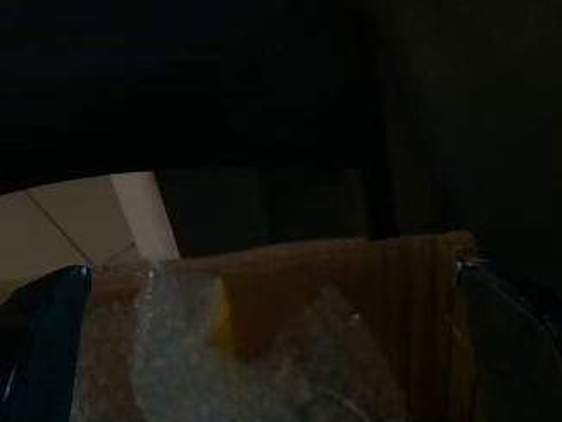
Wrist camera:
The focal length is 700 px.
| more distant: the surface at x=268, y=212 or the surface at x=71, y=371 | surface at x=268, y=212 |
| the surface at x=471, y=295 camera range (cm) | 11 |
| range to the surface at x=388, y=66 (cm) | 49 |
